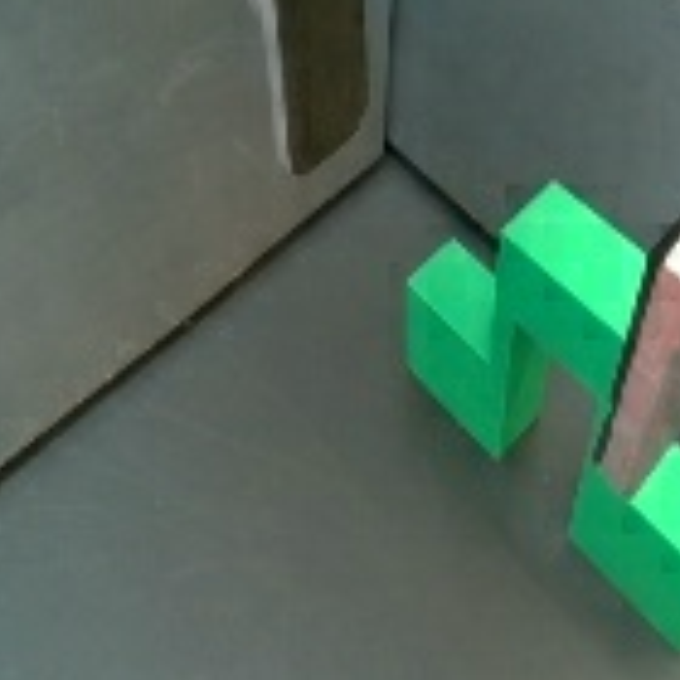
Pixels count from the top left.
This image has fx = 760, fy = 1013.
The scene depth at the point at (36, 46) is 363 millimetres.
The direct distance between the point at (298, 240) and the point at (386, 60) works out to 95 millimetres.
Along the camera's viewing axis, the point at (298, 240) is 424 millimetres out.
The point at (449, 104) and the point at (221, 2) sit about 126 millimetres from each other.
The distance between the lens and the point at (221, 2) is 401 millimetres.
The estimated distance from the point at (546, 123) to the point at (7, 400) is 278 millimetres.
